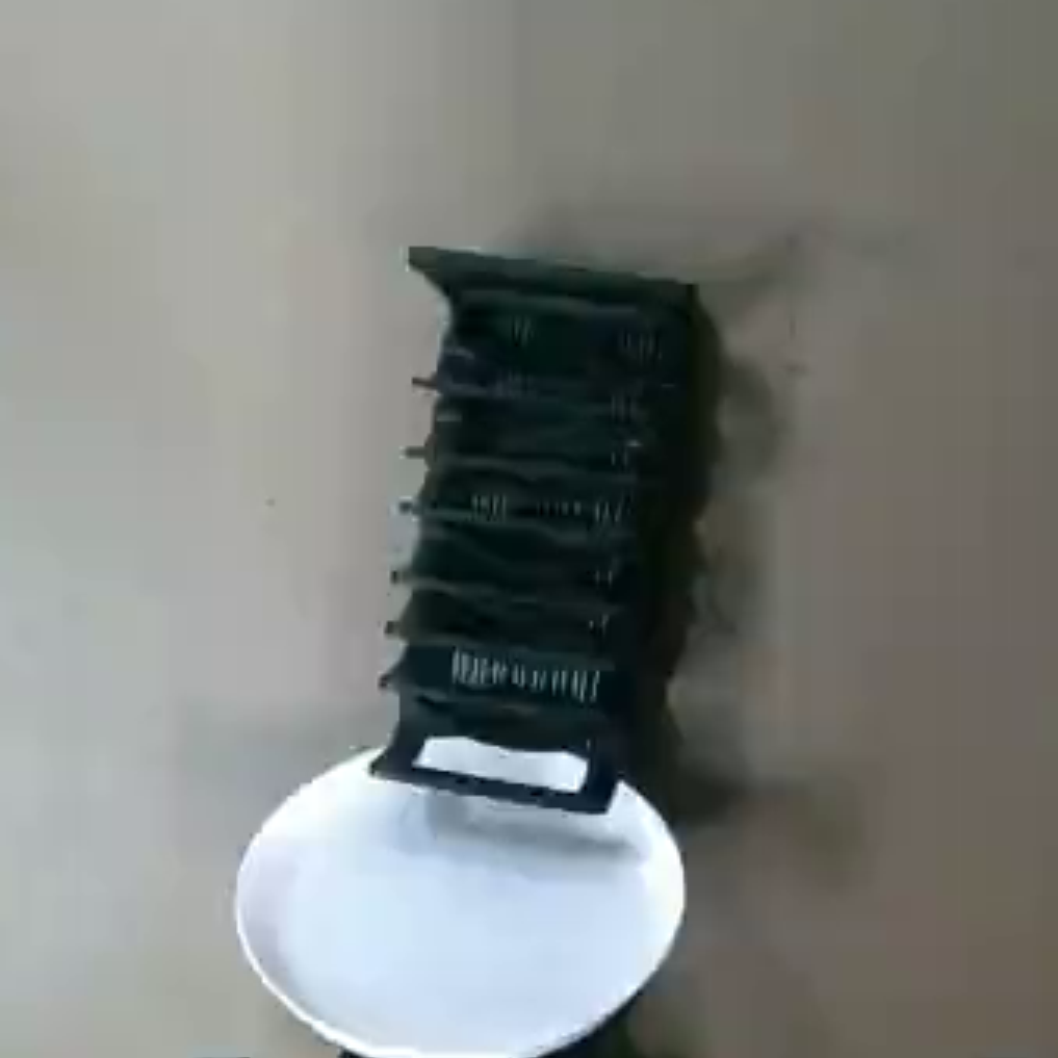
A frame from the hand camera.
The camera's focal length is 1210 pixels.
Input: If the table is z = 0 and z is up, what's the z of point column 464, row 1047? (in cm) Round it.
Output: Measured up from the table, point column 464, row 1047 is at 16cm.
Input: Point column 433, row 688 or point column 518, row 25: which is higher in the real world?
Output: Of point column 433, row 688 and point column 518, row 25, point column 433, row 688 is higher.
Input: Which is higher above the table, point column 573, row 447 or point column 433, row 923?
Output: The one that's higher is point column 433, row 923.
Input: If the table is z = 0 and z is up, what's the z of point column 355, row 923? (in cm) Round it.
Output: Relative to the table, the height of point column 355, row 923 is 10cm.
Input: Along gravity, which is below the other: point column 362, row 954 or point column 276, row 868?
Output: The one that's lower is point column 276, row 868.
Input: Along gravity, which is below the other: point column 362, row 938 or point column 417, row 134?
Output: Of point column 362, row 938 and point column 417, row 134, point column 417, row 134 is lower.
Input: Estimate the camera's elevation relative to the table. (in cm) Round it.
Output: The camera is 57cm above the table.
